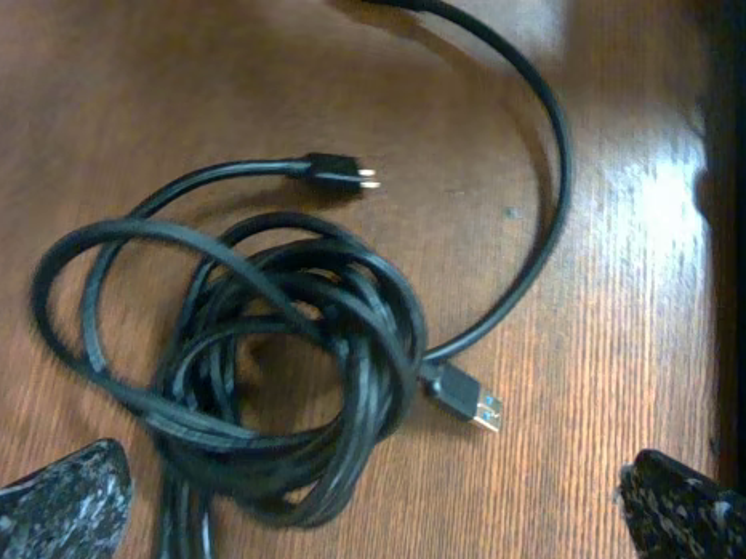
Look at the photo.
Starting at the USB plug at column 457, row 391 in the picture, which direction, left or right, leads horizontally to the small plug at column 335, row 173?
left
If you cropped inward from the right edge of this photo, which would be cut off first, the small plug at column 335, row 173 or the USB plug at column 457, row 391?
the USB plug
